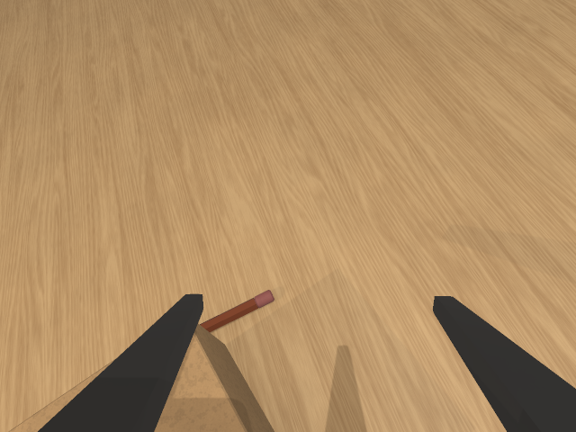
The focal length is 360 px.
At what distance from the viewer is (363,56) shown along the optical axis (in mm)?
400

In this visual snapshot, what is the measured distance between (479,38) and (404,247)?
27.1 cm

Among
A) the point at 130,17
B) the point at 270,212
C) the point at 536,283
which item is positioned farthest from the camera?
the point at 130,17

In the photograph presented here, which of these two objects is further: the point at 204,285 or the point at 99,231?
the point at 99,231

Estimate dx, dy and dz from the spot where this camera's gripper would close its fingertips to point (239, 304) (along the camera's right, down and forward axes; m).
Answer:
(-0.047, 0.030, 0.120)

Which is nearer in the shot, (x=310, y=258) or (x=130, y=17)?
(x=310, y=258)

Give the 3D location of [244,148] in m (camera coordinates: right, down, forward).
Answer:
(-0.042, -0.066, 0.352)

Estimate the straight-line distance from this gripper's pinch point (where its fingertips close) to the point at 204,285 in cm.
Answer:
15.9

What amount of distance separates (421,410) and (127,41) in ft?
1.718

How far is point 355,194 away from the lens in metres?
0.307

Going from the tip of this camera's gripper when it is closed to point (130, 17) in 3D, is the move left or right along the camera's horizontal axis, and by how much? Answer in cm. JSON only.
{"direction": "left", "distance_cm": 23.5}

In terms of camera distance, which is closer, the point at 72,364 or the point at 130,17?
the point at 72,364

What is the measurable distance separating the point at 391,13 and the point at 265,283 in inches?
14.36

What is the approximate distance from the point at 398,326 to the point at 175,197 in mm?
218

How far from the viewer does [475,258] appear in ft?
0.869

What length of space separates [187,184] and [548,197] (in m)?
0.302

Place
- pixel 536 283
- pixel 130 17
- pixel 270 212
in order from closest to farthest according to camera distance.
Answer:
pixel 536 283
pixel 270 212
pixel 130 17

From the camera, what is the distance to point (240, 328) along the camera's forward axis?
10.27 inches

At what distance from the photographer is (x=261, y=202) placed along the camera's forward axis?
1.037 feet

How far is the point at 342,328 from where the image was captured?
0.824 ft

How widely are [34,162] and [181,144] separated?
160 millimetres

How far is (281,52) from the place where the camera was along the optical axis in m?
0.423

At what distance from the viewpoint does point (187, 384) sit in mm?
170

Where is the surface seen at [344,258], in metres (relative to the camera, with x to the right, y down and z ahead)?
(0.043, 0.033, 0.278)

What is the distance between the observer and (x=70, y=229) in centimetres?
32.8

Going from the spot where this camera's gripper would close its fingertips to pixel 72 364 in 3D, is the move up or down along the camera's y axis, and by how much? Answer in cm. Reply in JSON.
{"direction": "down", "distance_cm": 7.3}

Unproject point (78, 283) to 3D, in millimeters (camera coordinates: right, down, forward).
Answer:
(-172, 56, 297)
